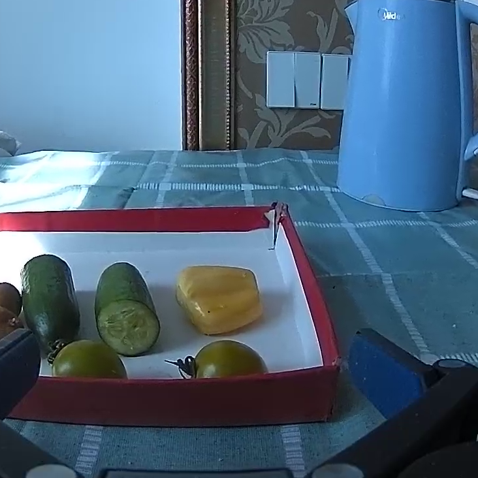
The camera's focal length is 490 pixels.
Operator: To fill a windowsill from end to end, which would you need a smaller number of, the blue kettle seen at <408, 142> or the cucumber seen at <125, 313>? Answer in JSON.
Robot: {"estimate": "the blue kettle"}
Operator: If the cucumber seen at <125, 313> tows the blue kettle seen at <408, 142> behind it, which way is the pair heading in the image, right or left? Answer in JSON.
Robot: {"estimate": "left"}
Operator: Suppose an object were set at the exact midpoint of the blue kettle seen at <408, 142> and the cucumber seen at <125, 313>. Would it show up left of the blue kettle seen at <408, 142> in the image? Answer in JSON.
Robot: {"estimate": "yes"}
